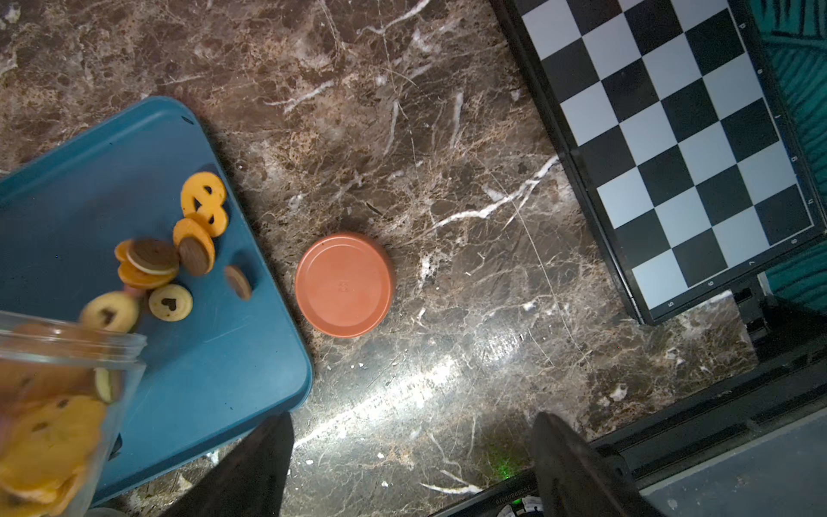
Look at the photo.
would 2.3 centimeters of forward travel leave the gripper short of the jar @ (70, 369)
Format: JSON

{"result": true}

Looking at the gripper, is the jar @ (70, 369) off to its left or its right? Format: JSON

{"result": "left"}

Tell me the sideways offset of the chessboard @ (650, 76) relative to the end effector. (Unit: centimeters) Format: JSON Count right as positive.

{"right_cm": 17.2}

